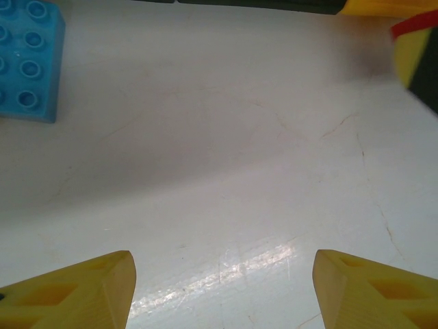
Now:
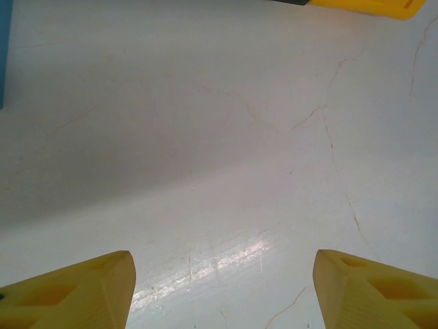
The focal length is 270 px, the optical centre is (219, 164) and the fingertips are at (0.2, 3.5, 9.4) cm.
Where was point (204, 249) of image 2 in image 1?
[233, 254]
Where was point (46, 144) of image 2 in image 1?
[92, 154]
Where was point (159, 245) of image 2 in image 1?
[190, 249]
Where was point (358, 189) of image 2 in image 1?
[391, 198]
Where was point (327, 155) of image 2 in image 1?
[358, 164]
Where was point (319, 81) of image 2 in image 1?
[349, 90]
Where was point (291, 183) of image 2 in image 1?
[320, 191]
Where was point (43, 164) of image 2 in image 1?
[89, 172]
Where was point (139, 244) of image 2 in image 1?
[172, 247]
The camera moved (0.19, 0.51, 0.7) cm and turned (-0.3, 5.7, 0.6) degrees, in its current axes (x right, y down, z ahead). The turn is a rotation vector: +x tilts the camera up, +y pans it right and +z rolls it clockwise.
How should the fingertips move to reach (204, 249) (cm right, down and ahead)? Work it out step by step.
Same point in image 1: (233, 254)
Lens distortion: small
With the camera's turn undone = (233, 254) rotated by (0.3, -5.7, -0.6) degrees = (207, 252)
Parallax in x = 207 - 204 = 3 px, too small to triangulate
Estimated depth: about 18.8 cm
Right of the camera = (x - centre x) * depth / focal length = (204 - 219) * 18.8 / 270 = -1.0 cm
Down from the camera = (y - centre y) * depth / focal length = (249 - 164) * 18.8 / 270 = 5.9 cm
Offset = (right, down, depth) - fingertips = (-1.0, 5.9, 18.8) - (0.2, 3.5, 9.4) = (-1.2, 2.4, 9.4) cm
Between the fingers? no
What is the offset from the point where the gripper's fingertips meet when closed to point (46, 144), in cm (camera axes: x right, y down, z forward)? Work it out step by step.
Same point in image 1: (92, 154)
Lens distortion: small, but the shift is too small to rely on once the turn is undone
Estimated depth: about 15.3 cm
Right of the camera = (x - centre x) * depth / focal length = (46 - 219) * 15.3 / 270 = -9.8 cm
Down from the camera = (y - centre y) * depth / focal length = (144 - 164) * 15.3 / 270 = -1.1 cm
Offset = (right, down, depth) - fingertips = (-9.8, -1.1, 15.3) - (0.2, 3.5, 9.4) = (-10.0, -4.6, 5.9) cm
Between the fingers? no
